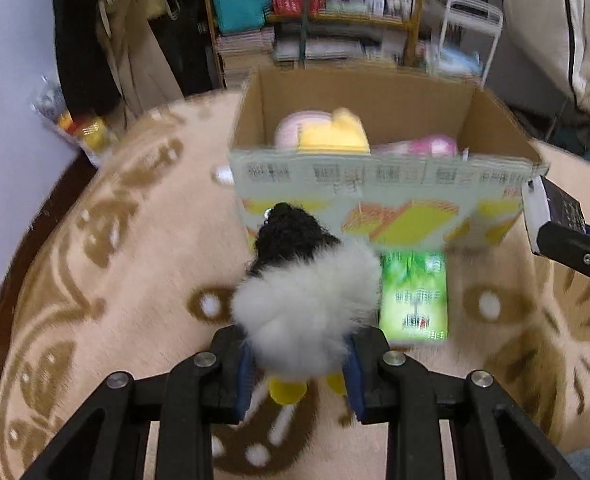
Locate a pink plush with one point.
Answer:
[297, 126]

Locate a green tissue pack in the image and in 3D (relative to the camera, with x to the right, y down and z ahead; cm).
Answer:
(415, 295), at (9.4, 4.4, 21.4)

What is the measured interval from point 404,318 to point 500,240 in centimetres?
15.5

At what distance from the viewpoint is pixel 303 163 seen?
0.594 ft

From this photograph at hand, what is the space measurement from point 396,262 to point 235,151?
15.3cm

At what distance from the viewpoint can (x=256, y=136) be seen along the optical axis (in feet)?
0.877

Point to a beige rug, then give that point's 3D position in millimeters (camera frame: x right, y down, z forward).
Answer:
(121, 279), at (-175, 41, 260)

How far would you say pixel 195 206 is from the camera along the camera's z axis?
11.92 inches

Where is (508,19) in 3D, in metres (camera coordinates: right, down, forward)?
(0.743, -0.754, 0.589)

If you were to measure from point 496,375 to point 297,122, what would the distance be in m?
0.317

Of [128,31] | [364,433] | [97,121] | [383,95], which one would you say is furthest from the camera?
[97,121]

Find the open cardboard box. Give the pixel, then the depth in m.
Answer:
(378,193), 0.203 m

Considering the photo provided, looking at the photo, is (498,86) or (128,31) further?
(498,86)

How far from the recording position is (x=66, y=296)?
0.256 meters

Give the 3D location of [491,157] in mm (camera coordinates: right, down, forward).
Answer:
(197, -81, 240)

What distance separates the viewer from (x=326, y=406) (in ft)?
0.665

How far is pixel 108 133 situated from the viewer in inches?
33.13

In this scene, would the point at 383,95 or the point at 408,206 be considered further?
the point at 383,95

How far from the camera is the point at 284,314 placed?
0.089 metres

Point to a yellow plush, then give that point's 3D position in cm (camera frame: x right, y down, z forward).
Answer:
(333, 138), at (3.3, -8.6, 23.8)

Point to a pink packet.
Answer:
(422, 145)

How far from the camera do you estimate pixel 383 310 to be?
0.215 m

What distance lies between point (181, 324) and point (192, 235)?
0.298 ft
